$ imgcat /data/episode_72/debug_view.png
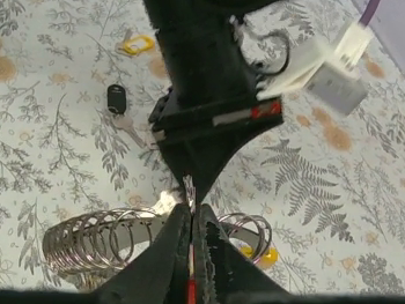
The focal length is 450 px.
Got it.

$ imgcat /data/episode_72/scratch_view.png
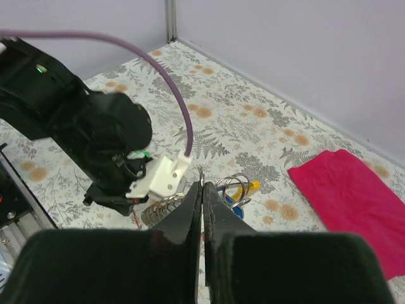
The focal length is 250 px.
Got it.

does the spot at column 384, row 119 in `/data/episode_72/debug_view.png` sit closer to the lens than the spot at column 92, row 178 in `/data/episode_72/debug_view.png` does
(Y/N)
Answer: N.
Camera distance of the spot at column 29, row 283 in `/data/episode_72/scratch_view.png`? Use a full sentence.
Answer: The depth of the spot at column 29, row 283 in `/data/episode_72/scratch_view.png` is 3.0 cm.
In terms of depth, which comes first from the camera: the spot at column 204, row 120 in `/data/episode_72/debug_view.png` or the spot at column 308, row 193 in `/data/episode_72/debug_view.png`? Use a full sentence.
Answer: Of the spot at column 204, row 120 in `/data/episode_72/debug_view.png` and the spot at column 308, row 193 in `/data/episode_72/debug_view.png`, nearest the camera position is the spot at column 204, row 120 in `/data/episode_72/debug_view.png`.
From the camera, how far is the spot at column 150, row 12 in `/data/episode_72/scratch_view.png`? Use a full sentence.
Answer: The spot at column 150, row 12 in `/data/episode_72/scratch_view.png` has a depth from the camera of 90.8 cm.
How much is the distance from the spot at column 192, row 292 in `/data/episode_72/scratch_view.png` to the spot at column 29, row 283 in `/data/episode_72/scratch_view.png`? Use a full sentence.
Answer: From the spot at column 192, row 292 in `/data/episode_72/scratch_view.png` to the spot at column 29, row 283 in `/data/episode_72/scratch_view.png` it is 4.9 cm.
